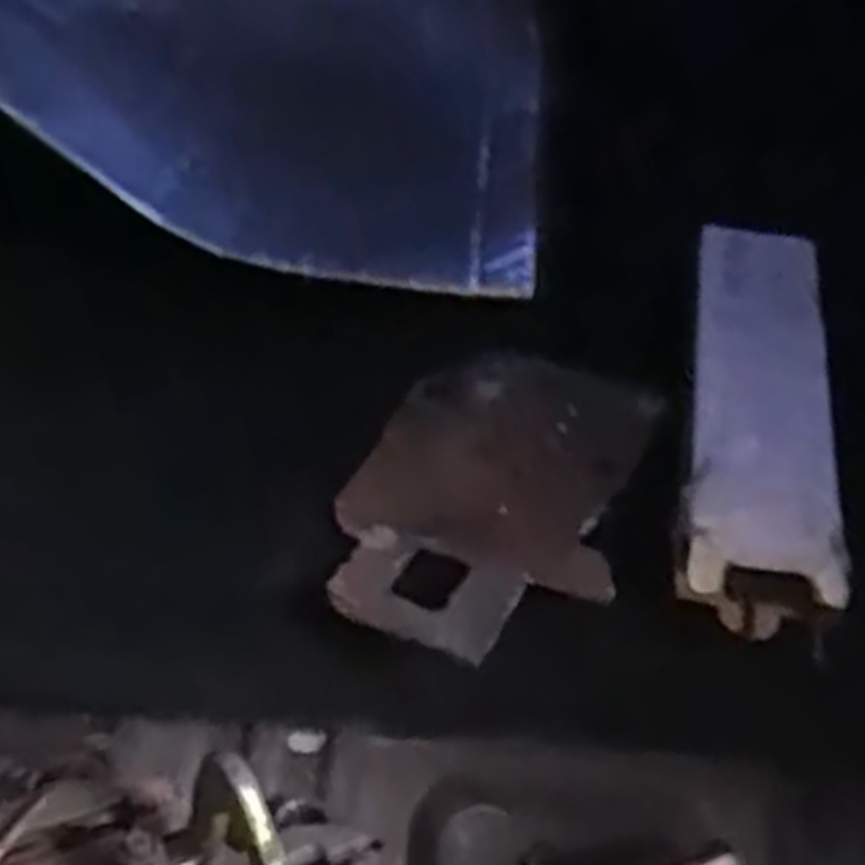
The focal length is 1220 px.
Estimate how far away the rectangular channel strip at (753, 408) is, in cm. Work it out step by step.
Opposite edges: (780, 235), (760, 640)
True size: about 24.9 cm
Size in pixels = sqrt((780 - 760)^2 + (640 - 235)^2) = 405 px
Distance from the camera = focal length * true size / size in pixels = 1220 * 24.9 / 405 = 75.0 cm
